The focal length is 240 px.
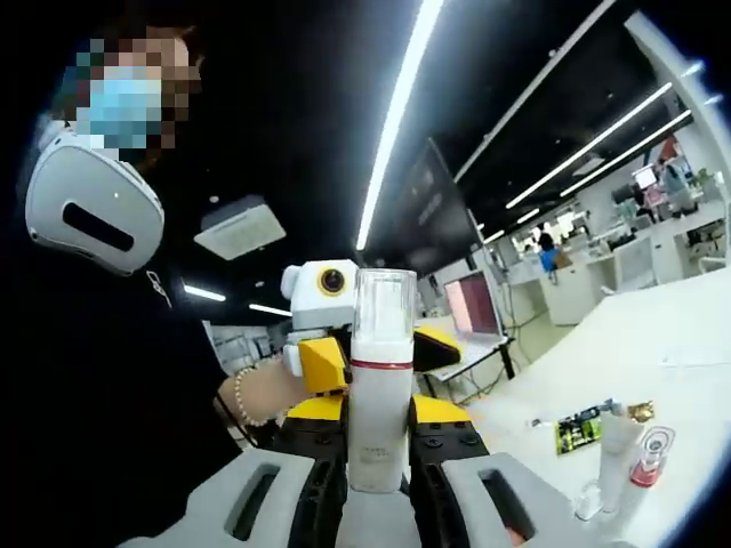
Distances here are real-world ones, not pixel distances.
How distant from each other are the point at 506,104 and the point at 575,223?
3507 millimetres

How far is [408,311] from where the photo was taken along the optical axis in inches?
3.88

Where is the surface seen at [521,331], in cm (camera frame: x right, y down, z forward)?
(218.4, 73.2, 322.9)

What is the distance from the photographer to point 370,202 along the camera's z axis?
3.200 m

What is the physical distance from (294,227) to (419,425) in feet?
12.622

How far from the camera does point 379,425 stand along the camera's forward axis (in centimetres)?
9.4

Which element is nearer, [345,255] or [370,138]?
[370,138]

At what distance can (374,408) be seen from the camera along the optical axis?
9.4 cm

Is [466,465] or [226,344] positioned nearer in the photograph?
[466,465]

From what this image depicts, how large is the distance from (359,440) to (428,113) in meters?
2.933

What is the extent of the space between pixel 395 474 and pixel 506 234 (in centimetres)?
628.2

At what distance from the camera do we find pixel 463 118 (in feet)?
7.595

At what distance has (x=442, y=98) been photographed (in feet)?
6.437

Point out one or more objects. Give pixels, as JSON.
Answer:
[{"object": "small bottles", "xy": [648, 466]}]

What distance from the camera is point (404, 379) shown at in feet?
0.315

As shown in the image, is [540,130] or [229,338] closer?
[540,130]

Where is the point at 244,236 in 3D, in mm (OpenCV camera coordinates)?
(-1668, -587, 2603)

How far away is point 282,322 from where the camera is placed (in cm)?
593.2
